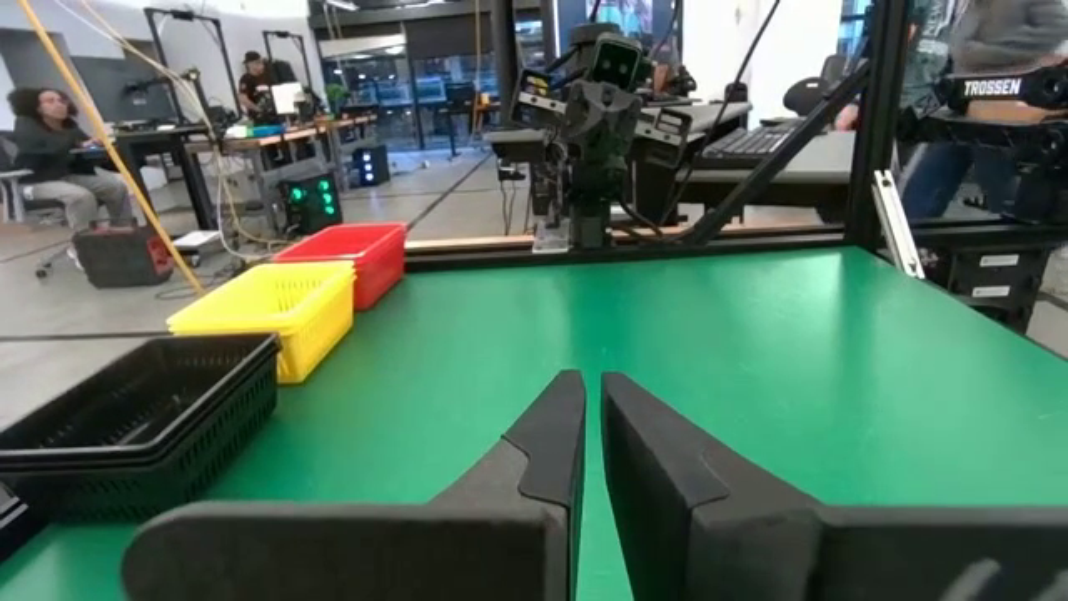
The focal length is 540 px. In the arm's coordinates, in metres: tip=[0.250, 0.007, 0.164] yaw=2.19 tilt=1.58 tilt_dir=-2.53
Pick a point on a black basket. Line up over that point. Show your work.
Black basket: at (117, 453)
Spot straight below the gripper: below the image
Gap right in the image ≈ -0.254 m
Gap up in the image ≈ 0.155 m
Image right, in the arm's axes = (cos(yaw), sin(yaw)) = (cos(2.19), sin(2.19)) = (-0.580, 0.814)
Image up, in the arm's axes = (-sin(yaw), cos(yaw)) = (-0.814, -0.580)
Move = gap right × image right + gap up × image up = -0.254 × (-0.580, 0.814) + 0.155 × (-0.814, -0.580) = (0.021, -0.297) m
Target = tip + move = (0.250, 0.007) + (0.021, -0.297) = (0.271, -0.290) m
Length of the move = √(0.021² + (-0.297)²) = 0.298 m
Lined up before moving (within 0.02 m)? 0.298 ≥ 0.02, so no
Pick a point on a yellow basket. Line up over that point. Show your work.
Yellow basket: at (297, 316)
Spot straight below the gripper: below the image
Gap right in the image ≈ -0.220 m
Gap up in the image ≈ 0.325 m
Image right, in the arm's axes = (cos(yaw), sin(yaw)) = (cos(2.19), sin(2.19)) = (-0.580, 0.814)
Image up, in the arm's axes = (-sin(yaw), cos(yaw)) = (-0.814, -0.580)
Move = gap right × image right + gap up × image up = -0.220 × (-0.580, 0.814) + 0.325 × (-0.814, -0.580) = (-0.137, -0.368) m
Target = tip + move = (0.250, 0.007) + (-0.137, -0.368) = (0.113, -0.361) m
Length of the move = √((-0.137)² + (-0.368)²) = 0.393 m
Lined up before moving (within 0.02 m)? 0.393 ≥ 0.02, so no
